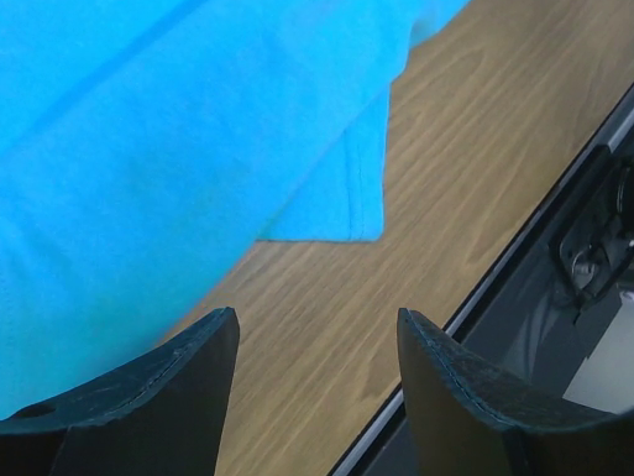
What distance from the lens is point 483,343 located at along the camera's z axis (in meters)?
0.31

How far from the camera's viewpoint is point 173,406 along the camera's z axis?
9.2 centimetres

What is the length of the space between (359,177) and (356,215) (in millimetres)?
19

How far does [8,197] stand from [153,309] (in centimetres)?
5.9

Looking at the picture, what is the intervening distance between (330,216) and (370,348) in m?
0.08

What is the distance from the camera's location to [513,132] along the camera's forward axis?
31.2 cm

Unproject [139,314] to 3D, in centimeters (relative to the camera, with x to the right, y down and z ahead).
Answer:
(-6.5, 2.8, 17.7)

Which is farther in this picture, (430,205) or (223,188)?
(430,205)

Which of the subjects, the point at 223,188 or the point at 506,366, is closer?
the point at 223,188

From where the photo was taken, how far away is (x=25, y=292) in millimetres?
156

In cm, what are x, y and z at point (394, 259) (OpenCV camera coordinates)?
(4.3, 1.2, 26.4)

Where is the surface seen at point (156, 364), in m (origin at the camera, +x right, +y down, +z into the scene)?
(-0.033, 0.026, 0.098)

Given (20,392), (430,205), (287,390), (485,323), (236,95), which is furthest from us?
(485,323)

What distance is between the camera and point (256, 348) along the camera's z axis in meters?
0.22

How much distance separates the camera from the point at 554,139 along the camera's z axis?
0.34m

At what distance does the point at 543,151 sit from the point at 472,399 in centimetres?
30.0

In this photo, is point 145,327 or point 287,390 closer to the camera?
point 145,327

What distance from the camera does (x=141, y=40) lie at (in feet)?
0.60

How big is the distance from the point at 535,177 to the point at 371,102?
0.508 feet

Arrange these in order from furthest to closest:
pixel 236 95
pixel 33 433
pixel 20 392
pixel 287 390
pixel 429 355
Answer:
pixel 287 390 → pixel 236 95 → pixel 20 392 → pixel 429 355 → pixel 33 433

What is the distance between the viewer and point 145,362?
0.10 m

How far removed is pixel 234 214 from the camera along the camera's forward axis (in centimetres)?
19.0

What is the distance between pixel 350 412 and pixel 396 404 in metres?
0.03
